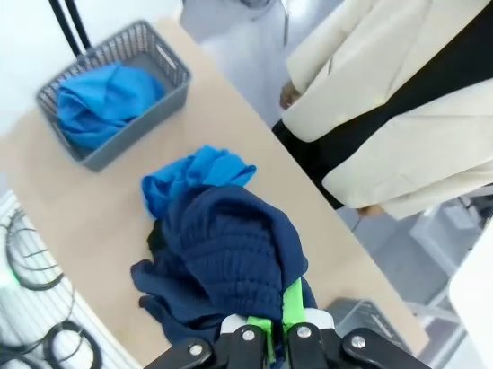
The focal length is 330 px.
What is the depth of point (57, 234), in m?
0.620
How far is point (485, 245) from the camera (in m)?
0.988
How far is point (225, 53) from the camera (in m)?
1.690
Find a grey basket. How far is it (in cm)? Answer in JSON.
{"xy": [171, 67], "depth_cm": 65.8}
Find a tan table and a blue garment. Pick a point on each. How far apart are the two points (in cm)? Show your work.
Tan table: pixel (82, 198), depth ~ 64.3 cm
Blue garment: pixel (193, 175), depth ~ 60.6 cm
Difference in the image plane ~ 28.8 cm
Depth difference = 64.3 - 60.6 = 3.7 cm
Total distance = sqrt(difference in the image plane**2 + depth difference**2) = sqrt(28.8**2 + 3.7**2) = 29.0 cm
